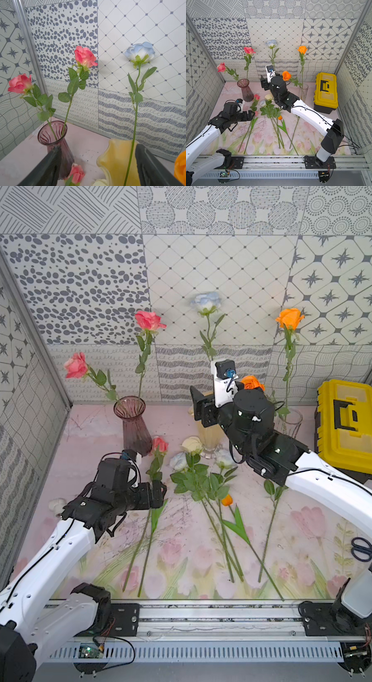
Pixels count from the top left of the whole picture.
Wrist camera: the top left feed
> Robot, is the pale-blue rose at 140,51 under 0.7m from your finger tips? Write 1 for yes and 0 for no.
1
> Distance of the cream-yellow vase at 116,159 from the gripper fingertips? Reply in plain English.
Distance from the claw tips to the cream-yellow vase at 116,159 is estimated at 10.8in.
